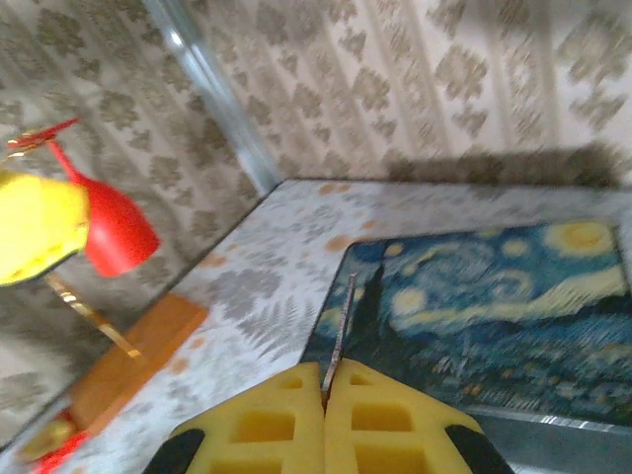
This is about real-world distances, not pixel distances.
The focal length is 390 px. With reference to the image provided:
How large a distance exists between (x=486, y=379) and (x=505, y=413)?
2.4 cm

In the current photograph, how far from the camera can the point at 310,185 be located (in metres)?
0.796

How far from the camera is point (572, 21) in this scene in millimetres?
379

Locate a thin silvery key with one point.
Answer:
(341, 333)

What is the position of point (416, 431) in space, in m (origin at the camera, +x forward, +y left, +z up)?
(0.063, -0.016, -0.032)

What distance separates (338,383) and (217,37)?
2.540 feet

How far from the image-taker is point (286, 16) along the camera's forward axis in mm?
588

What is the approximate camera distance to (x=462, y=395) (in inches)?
10.05

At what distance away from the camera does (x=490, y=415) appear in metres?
0.240

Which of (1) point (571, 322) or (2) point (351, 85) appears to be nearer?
(1) point (571, 322)

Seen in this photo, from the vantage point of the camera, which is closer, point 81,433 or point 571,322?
point 571,322

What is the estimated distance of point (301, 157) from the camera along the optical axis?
80.3 centimetres

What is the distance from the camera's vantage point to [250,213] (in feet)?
2.679

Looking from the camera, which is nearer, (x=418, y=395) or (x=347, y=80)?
(x=418, y=395)

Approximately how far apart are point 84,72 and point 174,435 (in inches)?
29.84

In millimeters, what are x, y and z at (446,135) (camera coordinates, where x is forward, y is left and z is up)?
(555, -185, 146)

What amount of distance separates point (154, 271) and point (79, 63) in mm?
388

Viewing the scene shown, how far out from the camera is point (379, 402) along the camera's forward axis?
0.071 metres
